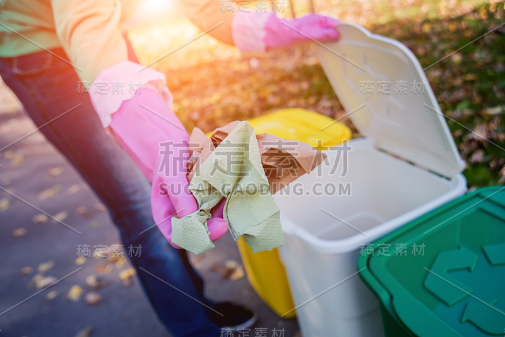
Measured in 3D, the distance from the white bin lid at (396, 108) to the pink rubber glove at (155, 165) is 512 millimeters.
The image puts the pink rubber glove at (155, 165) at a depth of 736 millimeters.
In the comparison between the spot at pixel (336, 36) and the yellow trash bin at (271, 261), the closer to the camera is the spot at pixel (336, 36).
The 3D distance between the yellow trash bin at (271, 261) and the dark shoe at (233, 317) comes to 217 millimeters.
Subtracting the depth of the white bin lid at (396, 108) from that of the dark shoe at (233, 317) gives 257 millimeters.
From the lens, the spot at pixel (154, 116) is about 756 millimeters away.
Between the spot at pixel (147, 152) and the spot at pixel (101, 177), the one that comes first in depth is the spot at pixel (147, 152).
